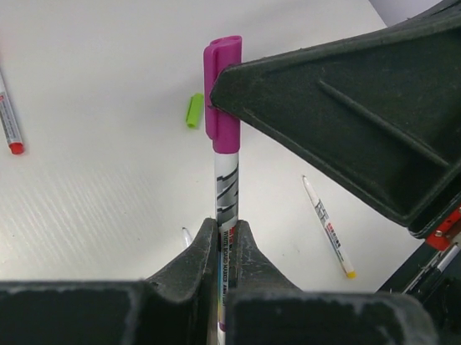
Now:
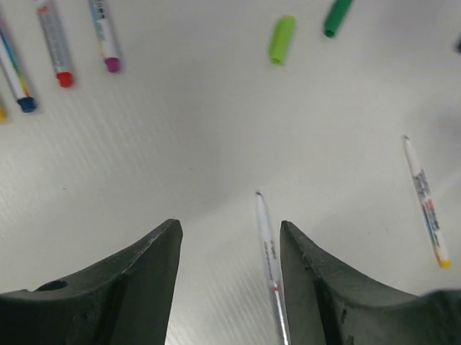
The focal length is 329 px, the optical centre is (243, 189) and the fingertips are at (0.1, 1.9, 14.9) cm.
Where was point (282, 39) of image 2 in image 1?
[194, 110]
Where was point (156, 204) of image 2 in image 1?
[97, 245]
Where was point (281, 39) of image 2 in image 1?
[194, 110]
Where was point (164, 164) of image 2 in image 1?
[102, 211]
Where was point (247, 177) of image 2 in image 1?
[174, 216]
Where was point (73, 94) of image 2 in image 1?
[23, 160]
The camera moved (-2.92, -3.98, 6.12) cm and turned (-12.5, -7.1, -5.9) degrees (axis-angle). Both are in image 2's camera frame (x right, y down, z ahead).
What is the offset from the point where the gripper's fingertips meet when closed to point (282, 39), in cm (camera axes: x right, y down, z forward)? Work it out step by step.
Match in image 1: (194, 110)
Lens distortion: small
Without the rotation = (194, 110) rotated by (12.5, 7.1, 5.9) degrees = (246, 27)
Shift in x = 246 - 282 = -36 px
Pixels from centre = 246 - 243 = 3 px
Depth = (focal length · move right - pixels from centre · move ahead) / shift = (329 · (-2.92) - 3 · 6.12) / (-36) = (-960.68 - 18.36) / (-36) = -979.04 / (-36) = 27.2 cm
Right of the camera = (x - centre x) · depth / focal length = (282 - 243) · 27.2 / 329 = 3.2 cm
Down from the camera = (y - centre y) · depth / focal length = (39 - 189) · 27.2 / 329 = -12.4 cm
Offset = (right, down, depth) - fingertips = (3.2, -12.4, 27.2) - (0.1, 1.9, 14.9) = (3.1, -14.3, 12.3) cm
Between the fingers? no
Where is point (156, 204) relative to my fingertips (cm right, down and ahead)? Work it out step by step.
Match in image 1: (97, 245)
Lens distortion: small
Without the rotation = (97, 245) rotated by (12.5, 7.1, 5.9) degrees = (143, 159)
Shift in y = 159 - 204 = -45 px
Pixels from centre = 159 - 189 = -30 px
Depth = (focal length · move down - pixels from centre · move ahead) / shift = (329 · (-3.98) - (-30) · 6.12) / (-45) = (-1309.42 - (-183.6)) / (-45) = -1125.82 / (-45) = 25.0 cm
Right of the camera = (x - centre x) · depth / focal length = (156 - 243) · 25.0 / 329 = -6.6 cm
Down from the camera = (y - centre y) · depth / focal length = (204 - 189) · 25.0 / 329 = 1.1 cm
Offset = (right, down, depth) - fingertips = (-6.6, 1.1, 25.0) - (0.1, 1.9, 14.9) = (-6.7, -0.8, 10.1) cm
Between the fingers? no
